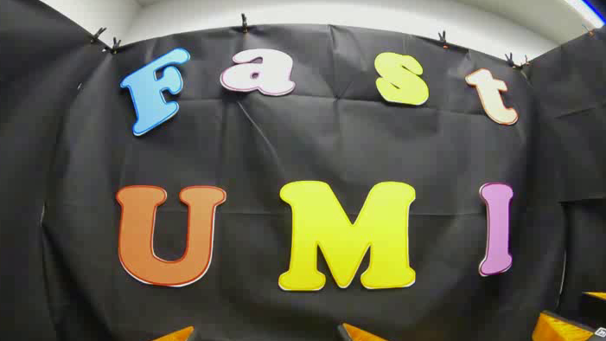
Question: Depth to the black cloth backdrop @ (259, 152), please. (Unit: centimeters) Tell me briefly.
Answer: Approximately 71.7cm.

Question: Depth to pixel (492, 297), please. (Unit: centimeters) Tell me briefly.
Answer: Approximately 59.4cm.

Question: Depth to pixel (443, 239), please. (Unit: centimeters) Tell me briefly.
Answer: Approximately 62.8cm.

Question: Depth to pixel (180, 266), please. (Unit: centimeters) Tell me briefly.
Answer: Approximately 57.4cm.

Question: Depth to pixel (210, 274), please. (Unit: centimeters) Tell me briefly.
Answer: Approximately 57.4cm.

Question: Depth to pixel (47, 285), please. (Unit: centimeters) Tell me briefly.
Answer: Approximately 43.9cm.

